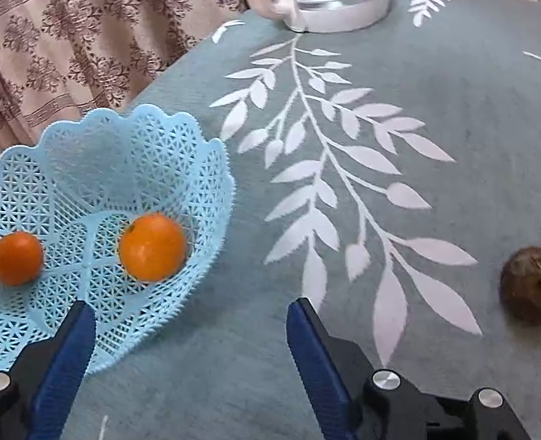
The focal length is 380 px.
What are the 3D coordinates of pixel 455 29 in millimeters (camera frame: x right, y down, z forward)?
(218, -204, 349)

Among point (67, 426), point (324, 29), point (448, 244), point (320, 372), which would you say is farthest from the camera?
point (324, 29)

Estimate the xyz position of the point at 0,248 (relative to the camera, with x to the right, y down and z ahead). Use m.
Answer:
(-0.172, 0.020, 0.198)

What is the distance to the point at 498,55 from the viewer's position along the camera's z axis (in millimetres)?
302

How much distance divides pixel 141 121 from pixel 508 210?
10.05 inches

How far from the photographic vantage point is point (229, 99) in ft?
1.072

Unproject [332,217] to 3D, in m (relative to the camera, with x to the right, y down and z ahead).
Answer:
(0.038, -0.001, 0.227)

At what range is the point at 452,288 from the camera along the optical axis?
18.2 cm

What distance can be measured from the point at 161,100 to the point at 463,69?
0.293m

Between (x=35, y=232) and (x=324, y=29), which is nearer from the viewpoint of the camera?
(x=35, y=232)

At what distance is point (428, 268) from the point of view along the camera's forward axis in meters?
0.192

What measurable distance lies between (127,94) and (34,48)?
1.529ft

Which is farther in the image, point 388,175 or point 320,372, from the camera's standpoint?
point 388,175

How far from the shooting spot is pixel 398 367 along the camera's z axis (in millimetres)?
161

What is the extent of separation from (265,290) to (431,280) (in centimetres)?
9.0

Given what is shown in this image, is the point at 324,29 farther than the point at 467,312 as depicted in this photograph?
Yes

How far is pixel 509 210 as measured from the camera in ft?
0.664

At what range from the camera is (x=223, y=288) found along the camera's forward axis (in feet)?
0.680

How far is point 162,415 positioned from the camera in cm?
16.1

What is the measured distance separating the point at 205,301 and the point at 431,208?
0.144 metres

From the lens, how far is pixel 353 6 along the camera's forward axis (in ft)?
1.229

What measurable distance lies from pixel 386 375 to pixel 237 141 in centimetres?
23.6

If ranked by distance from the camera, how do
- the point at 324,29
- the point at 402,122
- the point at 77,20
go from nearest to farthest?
the point at 402,122
the point at 324,29
the point at 77,20
